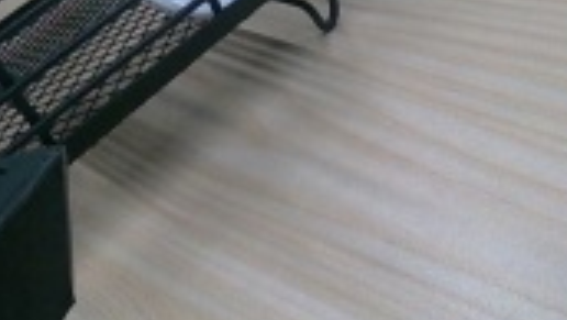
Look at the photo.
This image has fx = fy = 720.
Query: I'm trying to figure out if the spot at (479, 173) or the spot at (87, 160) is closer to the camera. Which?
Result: The spot at (479, 173)
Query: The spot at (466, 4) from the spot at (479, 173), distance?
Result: About 6.9 centimetres
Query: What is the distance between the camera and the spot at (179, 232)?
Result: About 18.5 centimetres
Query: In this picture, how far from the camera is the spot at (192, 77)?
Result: About 23.1 centimetres
